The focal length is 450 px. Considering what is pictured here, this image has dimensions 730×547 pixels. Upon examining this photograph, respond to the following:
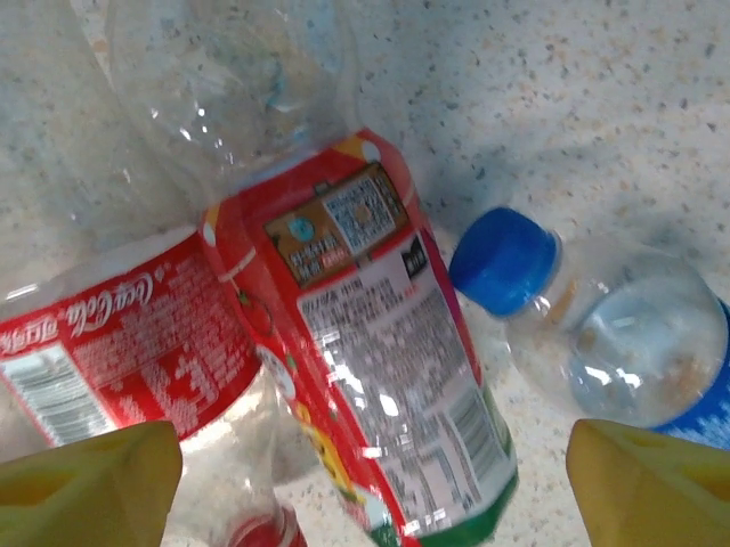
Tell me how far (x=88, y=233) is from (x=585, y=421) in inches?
6.16

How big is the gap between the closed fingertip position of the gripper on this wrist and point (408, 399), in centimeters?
2.5

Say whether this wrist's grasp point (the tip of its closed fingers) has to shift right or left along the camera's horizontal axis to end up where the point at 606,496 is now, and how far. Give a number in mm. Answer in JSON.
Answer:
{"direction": "right", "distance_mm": 42}

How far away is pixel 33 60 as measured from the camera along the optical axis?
0.13m

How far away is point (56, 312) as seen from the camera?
0.10 meters

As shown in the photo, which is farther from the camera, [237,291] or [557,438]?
[557,438]

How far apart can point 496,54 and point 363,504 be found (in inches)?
5.86

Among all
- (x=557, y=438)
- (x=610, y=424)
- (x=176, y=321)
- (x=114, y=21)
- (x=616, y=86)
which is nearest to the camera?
(x=610, y=424)

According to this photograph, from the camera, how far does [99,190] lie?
0.15m

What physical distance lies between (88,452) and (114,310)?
1.43 inches

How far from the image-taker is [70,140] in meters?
0.14

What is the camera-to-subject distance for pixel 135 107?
14.0 centimetres

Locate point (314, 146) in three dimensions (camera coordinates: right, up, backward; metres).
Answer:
(-0.012, 0.031, -0.105)

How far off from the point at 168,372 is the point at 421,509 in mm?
78

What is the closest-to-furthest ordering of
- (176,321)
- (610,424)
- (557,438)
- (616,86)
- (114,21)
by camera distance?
(610,424)
(176,321)
(114,21)
(616,86)
(557,438)

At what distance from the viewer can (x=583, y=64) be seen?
15.3 centimetres

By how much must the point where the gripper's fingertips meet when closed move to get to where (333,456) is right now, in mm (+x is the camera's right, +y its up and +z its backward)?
(-11, -16, -33)

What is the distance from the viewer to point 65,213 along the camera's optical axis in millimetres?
147

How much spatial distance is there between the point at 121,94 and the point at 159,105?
1.1 centimetres

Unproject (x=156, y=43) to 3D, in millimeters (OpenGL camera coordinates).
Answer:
(-64, 72, -136)

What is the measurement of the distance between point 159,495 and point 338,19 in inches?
5.45

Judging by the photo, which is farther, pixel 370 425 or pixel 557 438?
pixel 557 438

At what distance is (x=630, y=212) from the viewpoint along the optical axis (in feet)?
0.56

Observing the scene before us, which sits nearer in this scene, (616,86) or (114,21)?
(114,21)

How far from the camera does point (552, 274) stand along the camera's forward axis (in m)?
0.13

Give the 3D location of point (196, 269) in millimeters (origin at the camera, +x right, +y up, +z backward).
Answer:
(-45, 2, -117)

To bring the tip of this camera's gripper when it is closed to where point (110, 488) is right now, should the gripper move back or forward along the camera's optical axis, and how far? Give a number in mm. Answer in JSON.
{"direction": "back", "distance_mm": 23}
